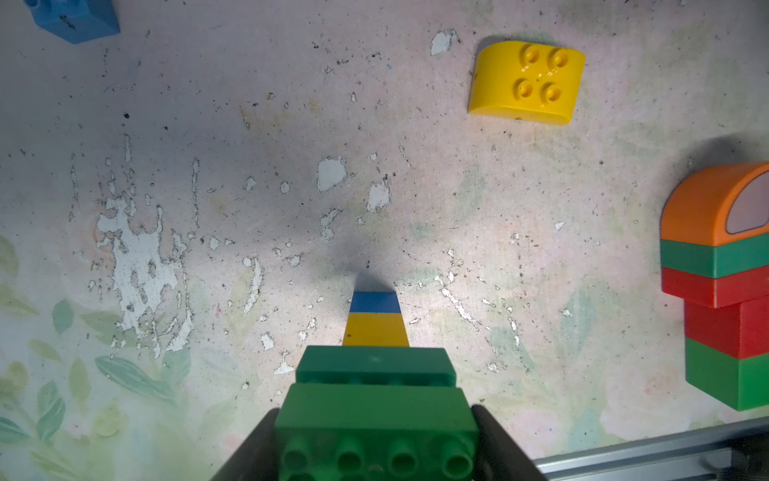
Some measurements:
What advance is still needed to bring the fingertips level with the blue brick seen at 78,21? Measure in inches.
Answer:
Still 5.0 in.
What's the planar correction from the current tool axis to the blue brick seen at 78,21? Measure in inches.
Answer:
Shift 6.5 in to the left and 5.1 in up.
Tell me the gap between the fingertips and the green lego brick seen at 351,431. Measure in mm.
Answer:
That's about 21 mm.
